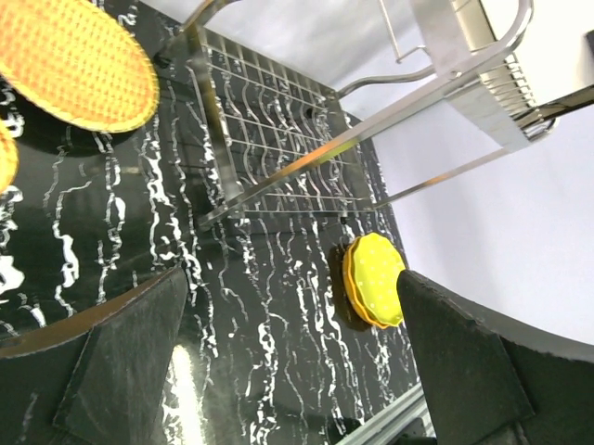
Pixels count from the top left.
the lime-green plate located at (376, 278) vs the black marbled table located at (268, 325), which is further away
Depth comparison of the lime-green plate located at (376, 278) and the black marbled table located at (268, 325): the farther is the lime-green plate.
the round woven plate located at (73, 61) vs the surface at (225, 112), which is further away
Depth comparison of the round woven plate located at (73, 61) and the surface at (225, 112): the farther is the surface at (225, 112).
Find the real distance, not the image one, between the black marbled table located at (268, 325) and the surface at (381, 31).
A straight line from the black marbled table located at (268, 325) to the surface at (381, 31) would be 59.9 cm long.
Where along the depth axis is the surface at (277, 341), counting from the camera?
The camera is separated from the surface at (277, 341) by 53.2 cm.
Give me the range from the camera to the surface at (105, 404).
From the lens, the surface at (105, 404) is about 8.3 cm away.
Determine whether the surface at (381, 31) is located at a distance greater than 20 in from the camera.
yes
